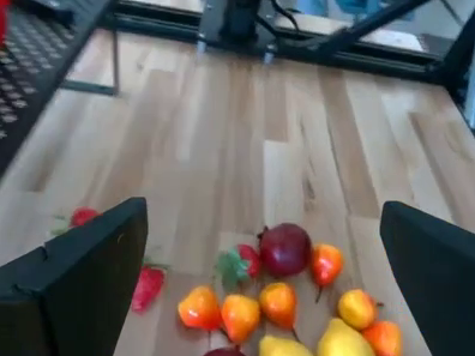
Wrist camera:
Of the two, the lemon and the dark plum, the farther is the dark plum.
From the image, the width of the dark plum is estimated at 5 centimeters.
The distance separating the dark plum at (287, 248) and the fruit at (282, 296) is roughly 4 centimeters.
